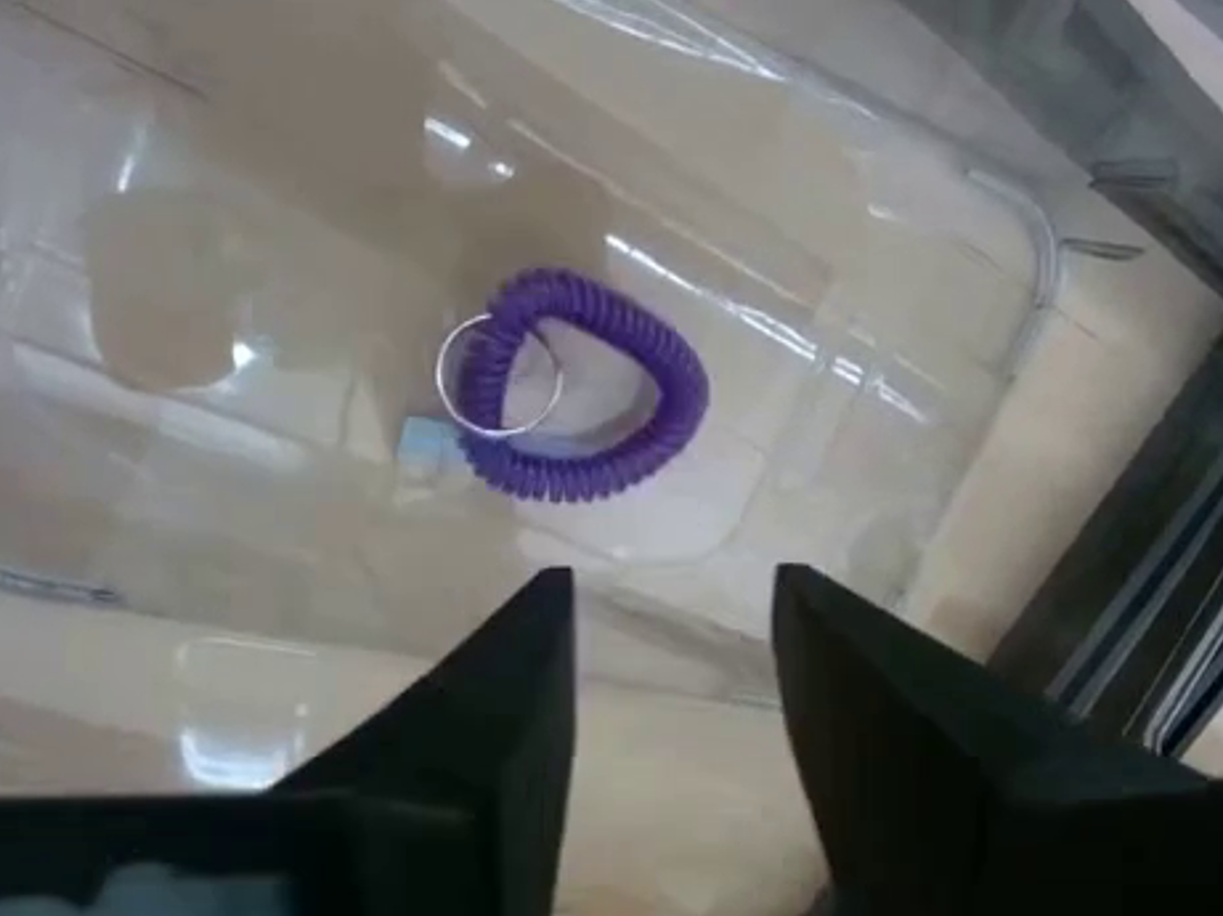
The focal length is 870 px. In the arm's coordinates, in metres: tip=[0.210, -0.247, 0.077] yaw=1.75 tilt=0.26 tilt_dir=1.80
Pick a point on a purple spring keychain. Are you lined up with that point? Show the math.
Purple spring keychain: pixel (579, 391)
Where the gripper would land: (555, 418)
Error right in the picture ≈ 0.005 m
Error up in the picture ≈ 0.005 m
Picture right, in the arm's axes = (cos(yaw), sin(yaw)) = (cos(1.75), sin(1.75)) = (-0.178, 0.984)
Picture up, in the arm's axes = (-sin(yaw), cos(yaw)) = (-0.984, -0.178)
Move = error right × picture right + error up × picture up = 0.005 × (-0.178, 0.984) + 0.005 × (-0.984, -0.178) = (-0.006, 0.004) m
Goal = tip + move = (0.210, -0.247) + (-0.006, 0.004) = (0.204, -0.243) m
Distance to move = √((-0.006)² + 0.004²) = 0.007 m
Lined up (within 0.02 m)? 0.007 < 0.02, so yes
